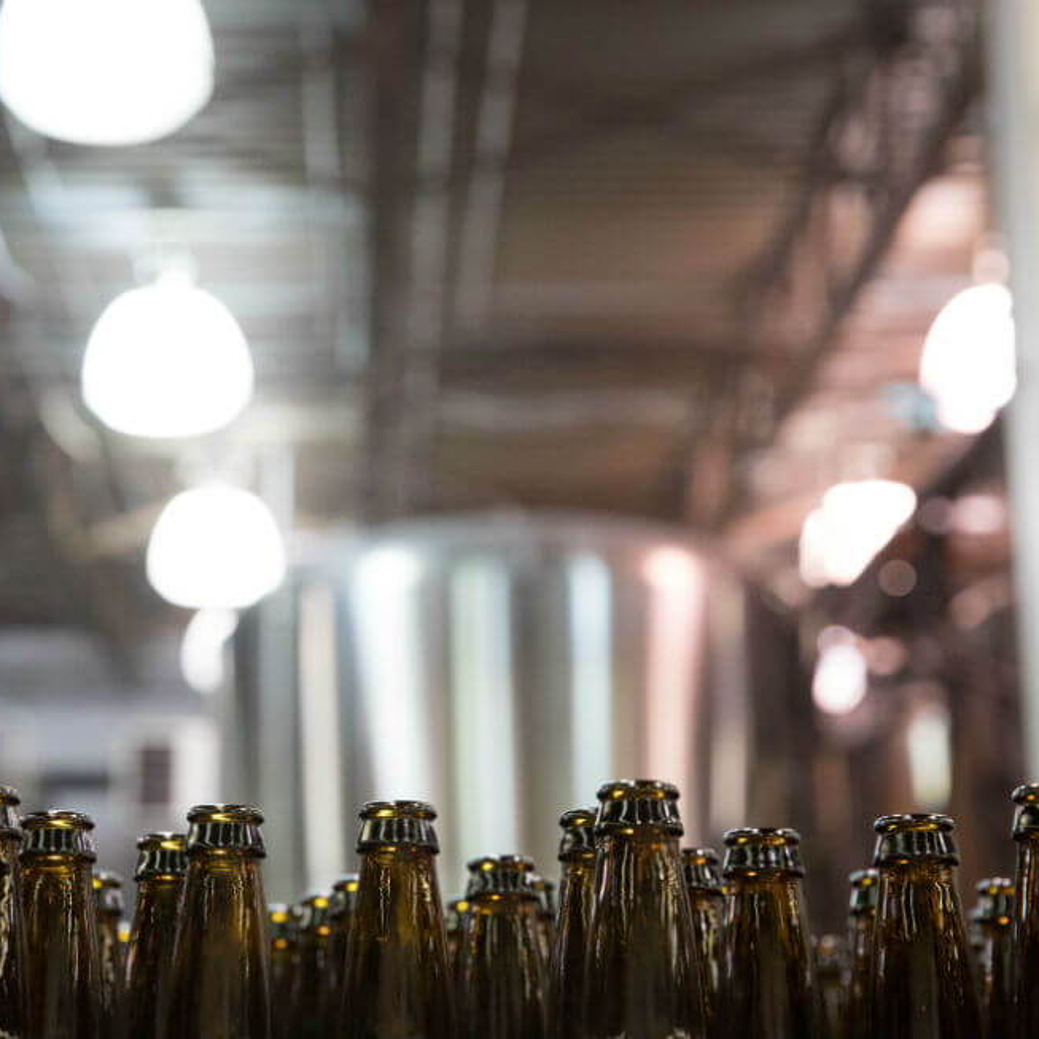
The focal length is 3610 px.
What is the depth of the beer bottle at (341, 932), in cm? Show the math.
Opposite edges: (350, 874), (331, 989)
Physical size: about 4.2 cm
Apparent size = sqrt((350 - 331)^2 + (989 - 874)^2) = 117 px
Distance = focal length * physical size / apparent size = 3610 * 4.2 / 117 = 129.6 cm
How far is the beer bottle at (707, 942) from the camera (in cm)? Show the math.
Opposite edges: (688, 847), (716, 1034)
Physical size: about 6.6 cm
Apparent size = sqrt((716 - 688)^2 + (1034 - 847)^2) = 189 px
Distance = focal length * physical size / apparent size = 3610 * 6.6 / 189 = 126.1 cm
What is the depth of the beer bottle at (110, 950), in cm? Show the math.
Opposite edges: (98, 871), (114, 1029)
Physical size: about 5.8 cm
Apparent size = sqrt((114 - 98)^2 + (1029 - 871)^2) = 159 px
Distance = focal length * physical size / apparent size = 3610 * 5.8 / 159 = 131.7 cm
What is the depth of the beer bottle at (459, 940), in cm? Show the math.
Opposite edges: (457, 899), (461, 992)
Physical size: about 3.3 cm
Apparent size = sqrt((461 - 457)^2 + (992 - 899)^2) = 93 px
Distance = focal length * physical size / apparent size = 3610 * 3.3 / 93 = 128.1 cm
